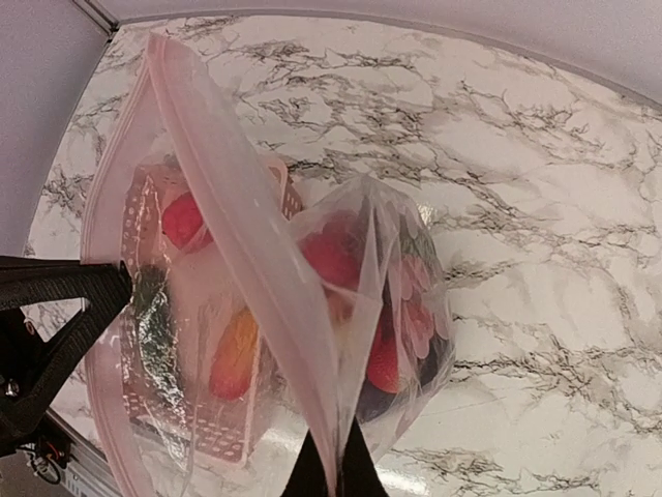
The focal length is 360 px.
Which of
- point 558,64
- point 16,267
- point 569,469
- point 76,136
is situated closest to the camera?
point 16,267

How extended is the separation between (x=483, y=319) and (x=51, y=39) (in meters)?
0.848

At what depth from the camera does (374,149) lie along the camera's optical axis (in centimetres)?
38.8

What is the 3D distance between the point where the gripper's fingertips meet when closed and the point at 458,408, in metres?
0.293

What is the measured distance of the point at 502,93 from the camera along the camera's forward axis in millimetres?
368

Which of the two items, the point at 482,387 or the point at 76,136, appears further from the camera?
the point at 76,136

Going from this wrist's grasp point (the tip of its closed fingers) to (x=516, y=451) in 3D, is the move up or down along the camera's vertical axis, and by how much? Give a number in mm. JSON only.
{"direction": "down", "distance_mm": 170}

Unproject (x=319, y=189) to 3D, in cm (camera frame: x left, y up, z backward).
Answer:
(0.4, 6.1, -39.4)

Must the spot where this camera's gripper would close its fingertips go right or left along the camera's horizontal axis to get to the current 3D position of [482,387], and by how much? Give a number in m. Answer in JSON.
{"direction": "right", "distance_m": 0.164}

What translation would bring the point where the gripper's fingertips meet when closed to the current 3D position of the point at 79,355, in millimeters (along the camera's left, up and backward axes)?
(92, 11, -14)

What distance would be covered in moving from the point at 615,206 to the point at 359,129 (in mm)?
323

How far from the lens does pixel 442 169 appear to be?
14.52 inches

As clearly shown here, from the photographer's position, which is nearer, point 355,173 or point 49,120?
point 355,173

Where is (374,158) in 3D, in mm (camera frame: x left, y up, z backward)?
(-58, 96, -387)

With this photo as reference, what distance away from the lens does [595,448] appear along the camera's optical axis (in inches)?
10.92

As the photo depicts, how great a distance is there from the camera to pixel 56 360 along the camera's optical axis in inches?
3.98

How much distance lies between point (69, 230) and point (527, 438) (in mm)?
688

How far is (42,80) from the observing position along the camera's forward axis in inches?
19.09

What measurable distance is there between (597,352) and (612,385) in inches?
1.93

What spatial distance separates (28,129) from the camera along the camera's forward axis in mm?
488

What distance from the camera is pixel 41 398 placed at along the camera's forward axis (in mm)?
96

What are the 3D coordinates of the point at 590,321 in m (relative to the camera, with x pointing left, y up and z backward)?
(-0.291, -0.083, -0.307)

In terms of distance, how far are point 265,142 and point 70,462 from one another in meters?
0.592

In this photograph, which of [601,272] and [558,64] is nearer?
[601,272]

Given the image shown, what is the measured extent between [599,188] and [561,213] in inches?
2.64

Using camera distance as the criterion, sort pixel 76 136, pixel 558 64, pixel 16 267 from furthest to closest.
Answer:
pixel 76 136
pixel 558 64
pixel 16 267

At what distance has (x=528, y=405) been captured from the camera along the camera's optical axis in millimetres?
308
